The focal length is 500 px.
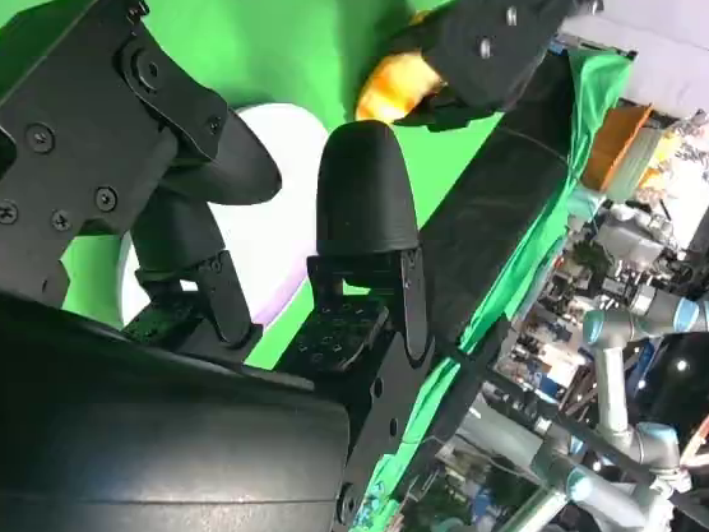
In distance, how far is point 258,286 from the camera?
1.368ft

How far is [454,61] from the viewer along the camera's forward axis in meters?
0.286

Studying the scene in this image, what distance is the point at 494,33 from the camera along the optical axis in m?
0.284

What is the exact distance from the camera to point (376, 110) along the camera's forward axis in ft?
1.237
